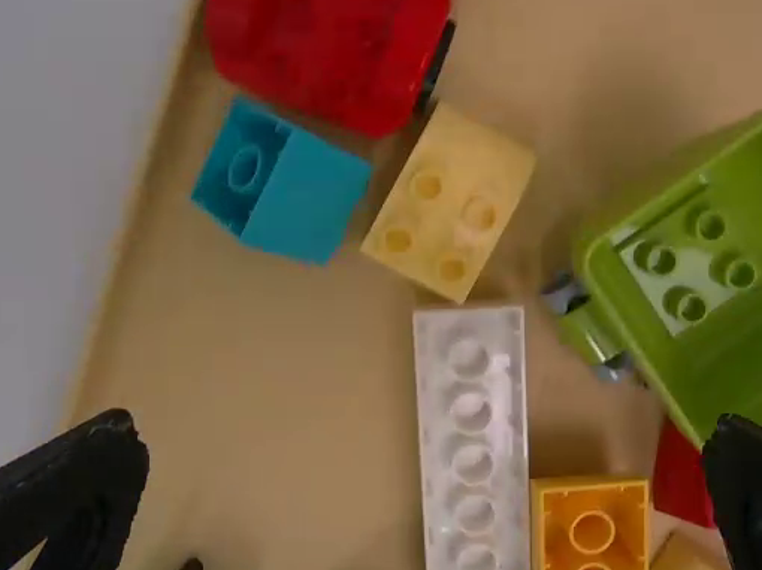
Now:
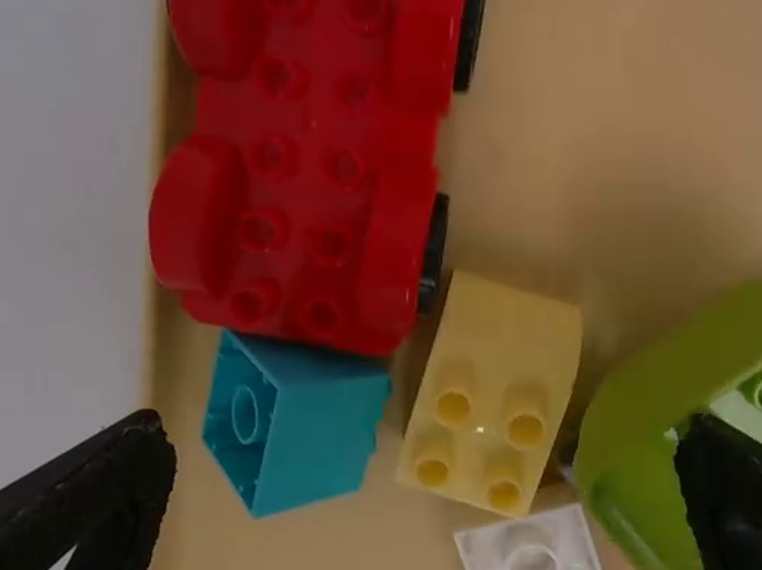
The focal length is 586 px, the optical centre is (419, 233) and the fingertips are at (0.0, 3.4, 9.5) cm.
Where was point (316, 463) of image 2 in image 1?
[301, 214]
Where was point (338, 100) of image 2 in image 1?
out of view
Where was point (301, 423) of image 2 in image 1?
[300, 170]
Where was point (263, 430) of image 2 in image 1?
[267, 169]
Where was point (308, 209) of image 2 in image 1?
[344, 2]
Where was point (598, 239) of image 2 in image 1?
[560, 103]
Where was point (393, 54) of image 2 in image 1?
out of view
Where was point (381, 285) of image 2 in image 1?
[391, 76]
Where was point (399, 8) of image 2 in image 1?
out of view
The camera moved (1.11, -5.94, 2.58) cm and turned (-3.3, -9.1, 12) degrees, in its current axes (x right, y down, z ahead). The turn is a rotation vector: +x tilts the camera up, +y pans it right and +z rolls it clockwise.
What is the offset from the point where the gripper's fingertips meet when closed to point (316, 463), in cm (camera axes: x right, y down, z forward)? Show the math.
In image 1: (301, 214)
Lens distortion: small
Without the rotation = (301, 214) rotated by (3.3, 9.1, -12) degrees = (390, 196)
Disparity in y = 196 - 463 = -267 px
Pixels from centre = 196 - 233 = -37 px
Depth = (focal length * move down - pixels from centre * move ahead) / disparity = (586 * (-5.94) - (-37) * 2.58) / (-267) = (-3480.84 - (-95.46)) / (-267) = -3385.38 / (-267) = 12.7 cm
Right of the camera = (x - centre x) * depth / focal length = (316 - 419) * 12.7 / 586 = -2.2 cm
Down from the camera = (y - centre y) * depth / focal length = (463 - 233) * 12.7 / 586 = 5.0 cm
From the fingertips = (right, down, depth) - fingertips = (-2.2, 5.0, 12.7) - (0.0, 3.4, 9.5) = (-2.2, 1.6, 3.2) cm
If I closed now, would that point be between the fingertips? no
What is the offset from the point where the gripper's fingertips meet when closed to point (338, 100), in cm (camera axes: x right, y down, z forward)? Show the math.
In image 1: out of view, so can't triangulate
Depth ~ 11.9 cm
Right of the camera = (x - centre x) * depth / focal length = (338 - 419) * 11.9 / 586 = -1.6 cm
Down from the camera = (y - centre y) * depth / focal length = (100 - 233) * 11.9 / 586 = -2.7 cm
From the fingertips = (right, down, depth) - fingertips = (-1.6, -2.7, 11.9) - (0.0, 3.4, 9.5) = (-1.6, -6.1, 2.4) cm
If I closed now, would that point be between the fingertips? no
